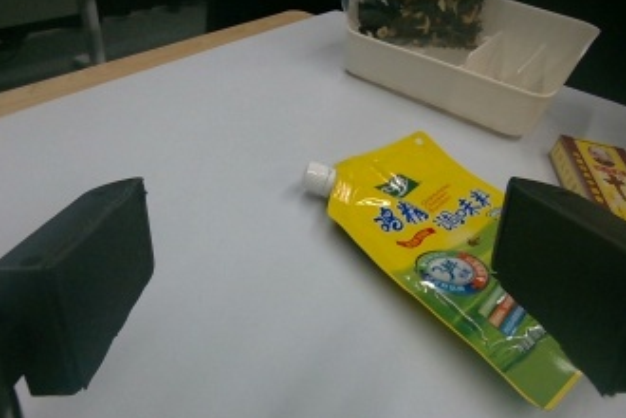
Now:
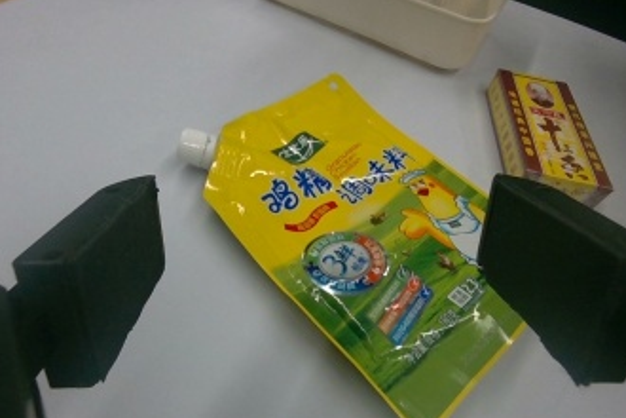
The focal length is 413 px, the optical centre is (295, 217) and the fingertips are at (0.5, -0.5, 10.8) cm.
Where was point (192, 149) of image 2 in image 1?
[317, 177]
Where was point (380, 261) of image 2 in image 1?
[482, 272]
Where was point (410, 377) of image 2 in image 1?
[522, 363]
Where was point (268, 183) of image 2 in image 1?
[377, 209]
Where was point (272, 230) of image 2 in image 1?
[386, 244]
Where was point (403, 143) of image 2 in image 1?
[485, 187]
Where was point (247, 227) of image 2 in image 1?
[366, 240]
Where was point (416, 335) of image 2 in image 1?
[524, 329]
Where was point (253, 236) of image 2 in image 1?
[372, 247]
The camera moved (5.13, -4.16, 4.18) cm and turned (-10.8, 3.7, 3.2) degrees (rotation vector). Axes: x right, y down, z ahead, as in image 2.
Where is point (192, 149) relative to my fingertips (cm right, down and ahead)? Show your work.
Match in image 1: (317, 177)
Lens distortion: small
Without the rotation = (317, 177) rotated by (10.8, -3.7, -3.2) degrees = (286, 96)
Parallax in x = 286 - 192 = 94 px
Pixels from centre = 286 - 295 = -9 px
Depth = (focal length * move right - pixels from centre * move ahead) / parallax = (413 * 5.13 - (-9) * 4.18) / 94 = (2118.69 - (-37.62)) / 94 = 2156.31 / 94 = 22.9 cm
Right of the camera = (x - centre x) * depth / focal length = (192 - 295) * 22.9 / 413 = -5.7 cm
Down from the camera = (y - centre y) * depth / focal length = (149 - 217) * 22.9 / 413 = -3.8 cm
From the fingertips = (right, down, depth) - fingertips = (-5.7, -3.8, 22.9) - (0.5, -0.5, 10.8) = (-6.2, -3.3, 12.1) cm
Between the fingers? no
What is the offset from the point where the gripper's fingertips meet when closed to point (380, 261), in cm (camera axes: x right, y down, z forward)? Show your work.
Match in image 1: (482, 272)
Lens distortion: small
Without the rotation = (482, 272) rotated by (10.8, -3.7, -3.2) degrees = (450, 184)
Parallax in y = 184 - 261 = -77 px
Pixels from centre = 184 - 217 = -33 px
Depth = (focal length * move down - pixels from centre * move ahead) / parallax = (413 * (-4.16) - (-33) * 4.18) / (-77) = (-1718.08 - (-137.94)) / (-77) = -1580.14 / (-77) = 20.5 cm
Right of the camera = (x - centre x) * depth / focal length = (380 - 295) * 20.5 / 413 = 4.2 cm
Down from the camera = (y - centre y) * depth / focal length = (261 - 217) * 20.5 / 413 = 2.2 cm
From the fingertips = (right, down, depth) - fingertips = (4.2, 2.2, 20.5) - (0.5, -0.5, 10.8) = (3.7, 2.7, 9.7) cm
Between the fingers? no
